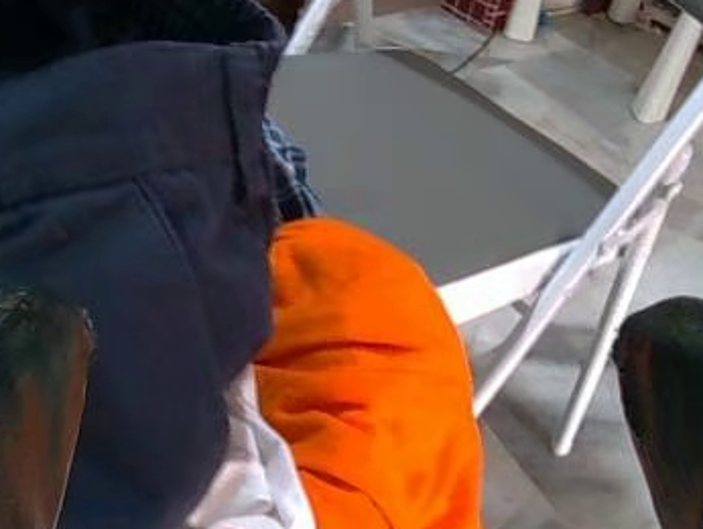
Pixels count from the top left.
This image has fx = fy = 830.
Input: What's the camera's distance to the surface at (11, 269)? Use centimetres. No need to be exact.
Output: 19
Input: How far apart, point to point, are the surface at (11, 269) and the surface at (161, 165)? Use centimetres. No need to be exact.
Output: 5
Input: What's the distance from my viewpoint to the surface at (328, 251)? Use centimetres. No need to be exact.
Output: 34
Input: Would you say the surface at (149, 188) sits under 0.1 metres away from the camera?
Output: no
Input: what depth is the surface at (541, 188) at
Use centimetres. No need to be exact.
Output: 79
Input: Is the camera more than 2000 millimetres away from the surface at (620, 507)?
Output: no
